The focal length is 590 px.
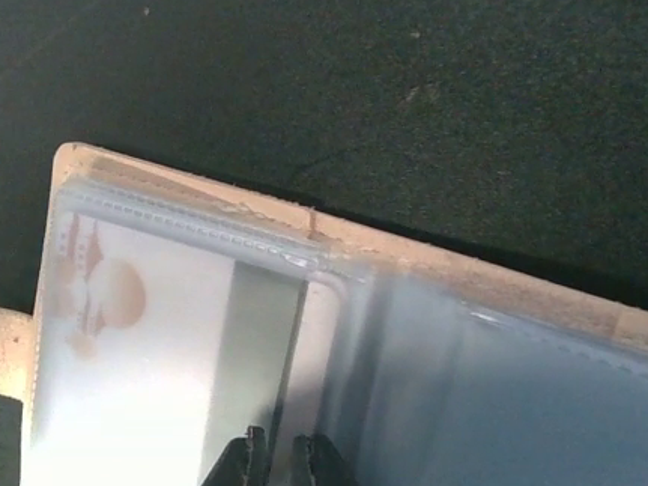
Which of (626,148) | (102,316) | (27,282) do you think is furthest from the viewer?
(27,282)

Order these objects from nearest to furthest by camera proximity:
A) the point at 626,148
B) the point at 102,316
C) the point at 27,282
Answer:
the point at 626,148 → the point at 102,316 → the point at 27,282

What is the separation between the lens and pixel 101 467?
109 millimetres

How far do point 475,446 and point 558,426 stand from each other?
0.011 meters

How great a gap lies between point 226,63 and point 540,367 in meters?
0.068

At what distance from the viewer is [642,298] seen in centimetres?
7.6

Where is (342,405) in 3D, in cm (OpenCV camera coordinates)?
(0.3, 2.4, 8.7)

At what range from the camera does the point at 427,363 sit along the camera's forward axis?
82 millimetres

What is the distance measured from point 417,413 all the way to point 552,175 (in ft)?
0.120

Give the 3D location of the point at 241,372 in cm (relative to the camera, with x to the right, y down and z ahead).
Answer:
(-1.3, 2.1, 9.4)

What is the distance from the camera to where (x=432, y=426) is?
82 millimetres

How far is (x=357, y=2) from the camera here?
89 mm

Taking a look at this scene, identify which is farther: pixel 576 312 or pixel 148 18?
pixel 148 18

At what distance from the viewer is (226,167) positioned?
0.101 m

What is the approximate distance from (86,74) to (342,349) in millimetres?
75

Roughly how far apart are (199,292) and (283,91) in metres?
0.035

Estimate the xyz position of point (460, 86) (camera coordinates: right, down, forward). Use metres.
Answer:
(0.019, -0.021, 0.083)

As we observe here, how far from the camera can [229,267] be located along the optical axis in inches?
3.66

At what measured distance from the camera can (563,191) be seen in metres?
0.079

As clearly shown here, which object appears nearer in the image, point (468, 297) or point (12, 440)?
point (468, 297)

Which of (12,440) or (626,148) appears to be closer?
(626,148)

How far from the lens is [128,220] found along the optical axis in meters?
0.101
